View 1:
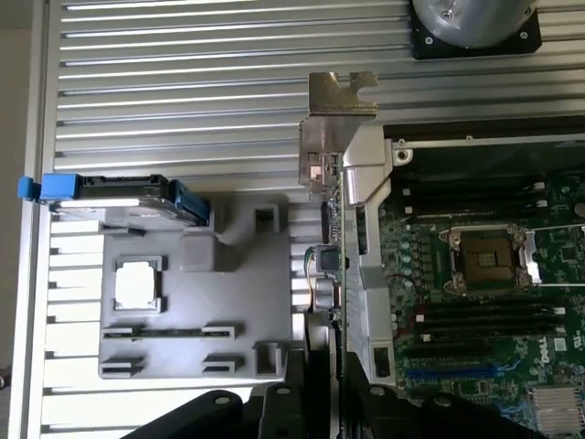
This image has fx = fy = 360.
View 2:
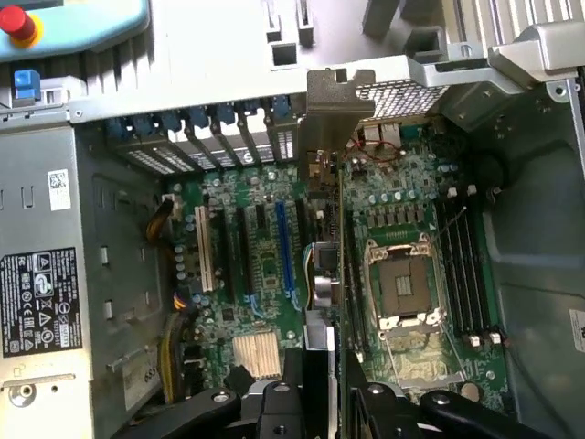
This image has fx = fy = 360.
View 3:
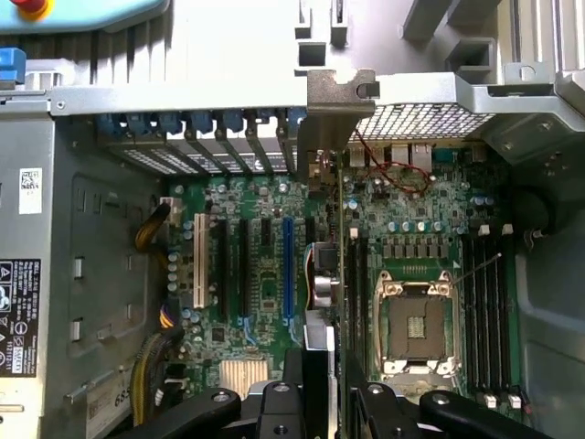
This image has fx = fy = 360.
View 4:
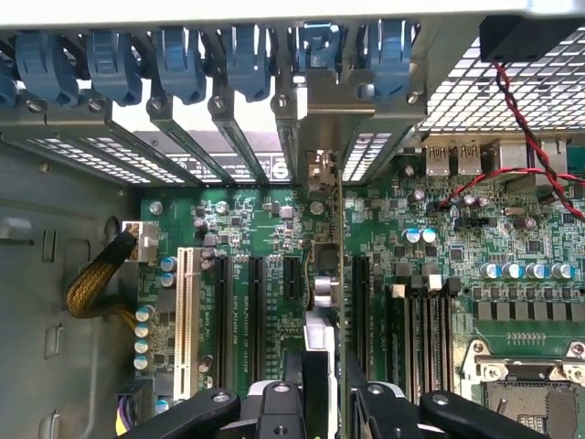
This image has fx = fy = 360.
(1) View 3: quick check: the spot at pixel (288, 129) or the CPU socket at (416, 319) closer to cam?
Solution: The spot at pixel (288, 129) and the CPU socket at (416, 319) differ in depth, and the closer of them is the spot at pixel (288, 129).
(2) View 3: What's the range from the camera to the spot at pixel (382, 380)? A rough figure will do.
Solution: Relative to the camera, the spot at pixel (382, 380) sits at a depth of 322 mm.
